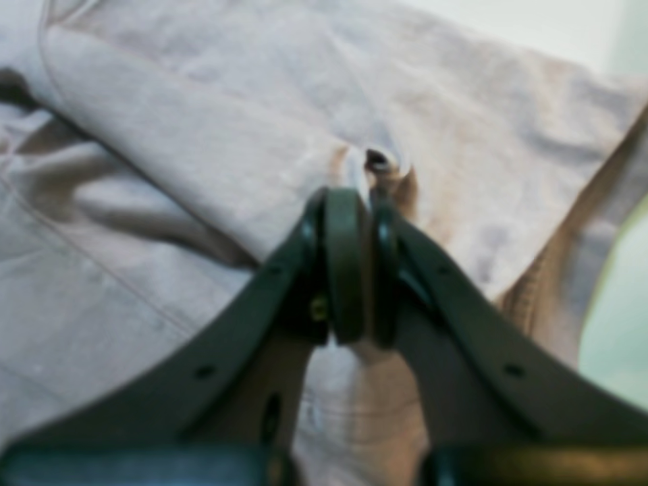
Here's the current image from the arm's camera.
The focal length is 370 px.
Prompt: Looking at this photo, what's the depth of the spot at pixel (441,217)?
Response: From the viewpoint of this photo, the spot at pixel (441,217) is 130mm away.

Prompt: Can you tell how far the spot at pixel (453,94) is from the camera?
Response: Measured from the camera, the spot at pixel (453,94) is 139mm away.

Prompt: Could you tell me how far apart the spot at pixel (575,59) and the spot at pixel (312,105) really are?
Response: The distance separating the spot at pixel (575,59) and the spot at pixel (312,105) is roughly 113mm.

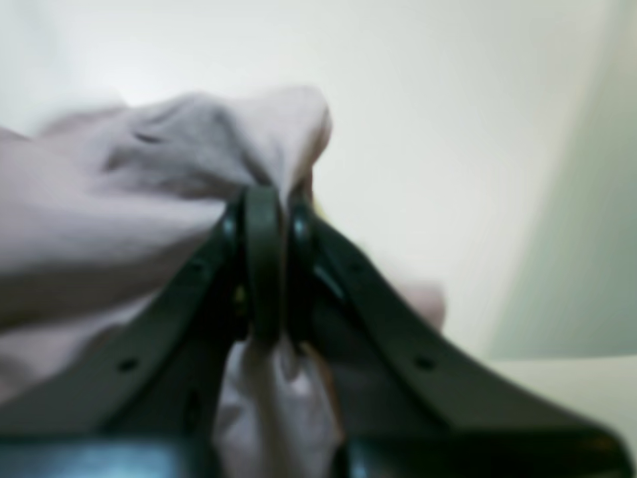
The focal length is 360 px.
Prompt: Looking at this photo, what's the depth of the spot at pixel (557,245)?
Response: From the viewpoint of this photo, the spot at pixel (557,245) is 269mm away.

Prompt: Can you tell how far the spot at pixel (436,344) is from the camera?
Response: Measured from the camera, the spot at pixel (436,344) is 65mm away.

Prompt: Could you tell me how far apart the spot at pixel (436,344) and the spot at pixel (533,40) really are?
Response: The distance separating the spot at pixel (436,344) and the spot at pixel (533,40) is roughly 331mm.

